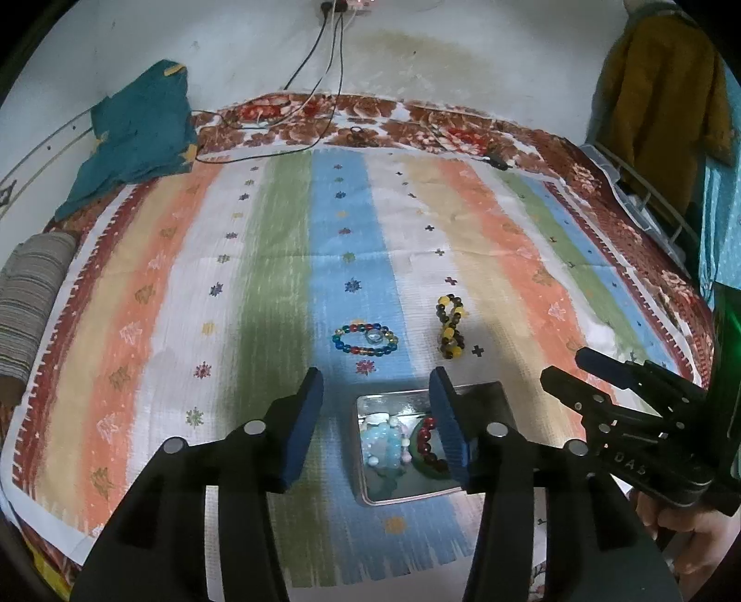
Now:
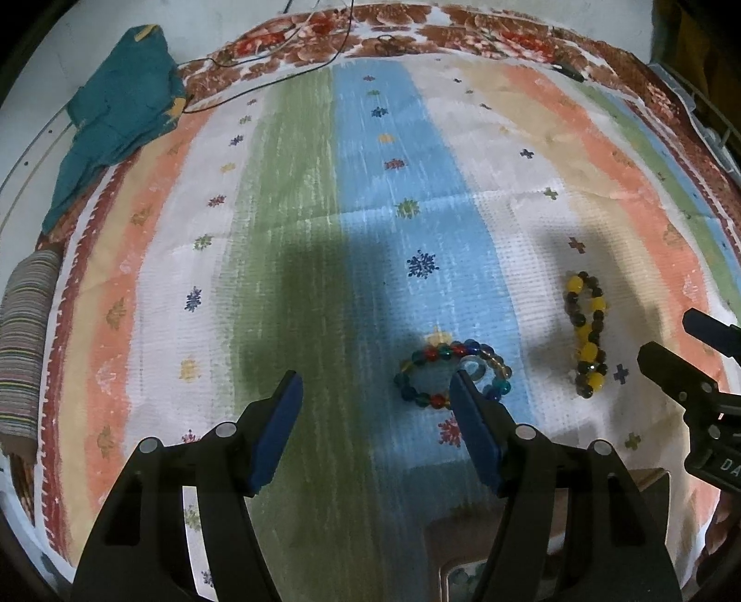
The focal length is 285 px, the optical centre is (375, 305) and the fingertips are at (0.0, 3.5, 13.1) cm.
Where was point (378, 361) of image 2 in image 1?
[324, 330]
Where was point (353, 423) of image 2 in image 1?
[308, 357]
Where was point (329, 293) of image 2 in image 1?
[300, 295]
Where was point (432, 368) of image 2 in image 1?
[353, 334]
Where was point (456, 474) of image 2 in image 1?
[366, 392]
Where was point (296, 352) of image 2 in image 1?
[280, 322]
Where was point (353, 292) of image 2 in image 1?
[313, 296]
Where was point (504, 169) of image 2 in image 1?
[411, 238]
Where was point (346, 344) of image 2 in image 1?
[307, 320]
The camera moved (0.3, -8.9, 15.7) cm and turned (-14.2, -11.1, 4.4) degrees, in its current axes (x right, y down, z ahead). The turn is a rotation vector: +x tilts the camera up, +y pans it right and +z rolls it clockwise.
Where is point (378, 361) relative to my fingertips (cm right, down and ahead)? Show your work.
Match in image 1: (324, 330)
Lens distortion: small
Corrected for the turn = (324, 330) rotated by (14.2, 11.1, -4.4) degrees = (379, 261)
Disparity in y = 261 - 361 = -100 px
Pixels from centre = 261 - 305 = -44 px
Depth = (focal length * move down - pixels from centre * move ahead) / disparity = (285 * (-8.9) - (-44) * 15.7) / (-100) = (-2536.5 - (-690.8)) / (-100) = -1845.7 / (-100) = 18.5 cm
Right of the camera = (x - centre x) * depth / focal length = (378 - 375) * 18.5 / 285 = 0.2 cm
Down from the camera = (y - centre y) * depth / focal length = (361 - 305) * 18.5 / 285 = 3.6 cm
Offset = (right, down, depth) - fingertips = (0.2, 3.6, 18.5) - (0.0, 3.5, 13.1) = (0.2, 0.1, 5.4) cm
Would the fingertips close on that exact spot? no
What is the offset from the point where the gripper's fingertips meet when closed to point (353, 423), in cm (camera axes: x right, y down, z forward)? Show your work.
Match in image 1: (308, 357)
Lens distortion: small
Corrected for the turn = (308, 357) rotated by (14.2, 11.1, -4.4) degrees = (367, 288)
Disparity in y = 288 - 423 = -135 px
Pixels from centre = 288 - 305 = -17 px
Depth = (focal length * move down - pixels from centre * move ahead) / disparity = (285 * (-8.9) - (-17) * 15.7) / (-135) = (-2536.5 - (-266.9)) / (-135) = -2269.6 / (-135) = 16.8 cm
Right of the camera: about -1.4 cm
Down from the camera: about 7.4 cm
Offset = (right, down, depth) - fingertips = (-1.4, 7.4, 16.8) - (0.0, 3.5, 13.1) = (-1.4, 3.9, 3.7) cm
Would the fingertips close on that exact spot? no
